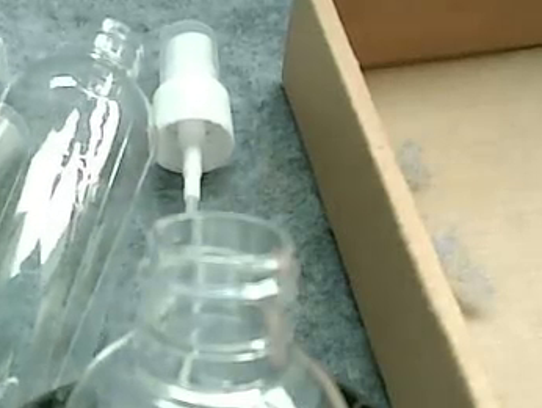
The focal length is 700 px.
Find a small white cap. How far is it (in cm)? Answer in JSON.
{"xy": [193, 118], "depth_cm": 18.3}
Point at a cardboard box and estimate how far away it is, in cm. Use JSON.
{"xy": [509, 58], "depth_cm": 22.2}
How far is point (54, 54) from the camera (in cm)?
21.6
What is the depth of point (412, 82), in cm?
21.5
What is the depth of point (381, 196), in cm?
15.5
